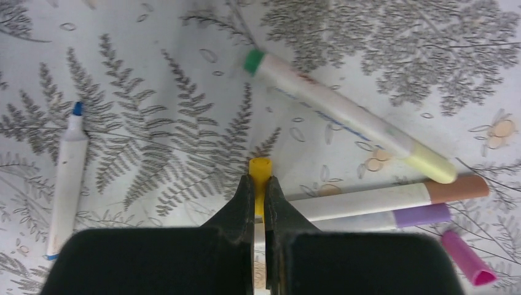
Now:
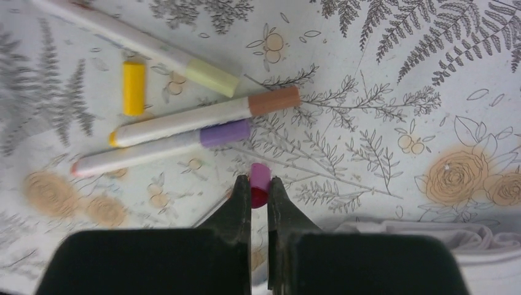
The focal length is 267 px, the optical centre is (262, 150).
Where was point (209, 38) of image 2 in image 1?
[432, 119]
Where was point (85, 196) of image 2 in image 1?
hidden
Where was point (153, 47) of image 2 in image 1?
[380, 130]
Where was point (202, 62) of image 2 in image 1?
[421, 146]
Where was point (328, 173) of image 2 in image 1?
[506, 254]
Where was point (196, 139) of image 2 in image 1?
[391, 221]
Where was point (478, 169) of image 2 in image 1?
out of view
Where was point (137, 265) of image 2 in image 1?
on the gripper
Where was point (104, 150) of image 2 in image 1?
hidden
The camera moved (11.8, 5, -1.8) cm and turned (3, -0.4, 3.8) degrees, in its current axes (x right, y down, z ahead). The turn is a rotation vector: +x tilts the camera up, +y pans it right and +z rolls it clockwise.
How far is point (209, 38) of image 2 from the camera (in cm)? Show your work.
Match in image 1: (432, 119)
Lens distortion: small
Without the rotation = (432, 119) rotated by (-3, 0.4, -3.8) degrees = (432, 122)
Disparity in x = 432 - 209 = 223 px
Pixels from centre = 432 - 262 = 170 px
Depth = (focal length * move right - pixels from centre * move ahead) / disparity = (267 * 11.8 - 170 * (-1.8)) / 223 = (3150.6 - (-306)) / 223 = 3456.6 / 223 = 15.5 cm
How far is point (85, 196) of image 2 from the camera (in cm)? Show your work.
Match in image 1: hidden, so can't triangulate
Depth by eye ≈ 19.4 cm
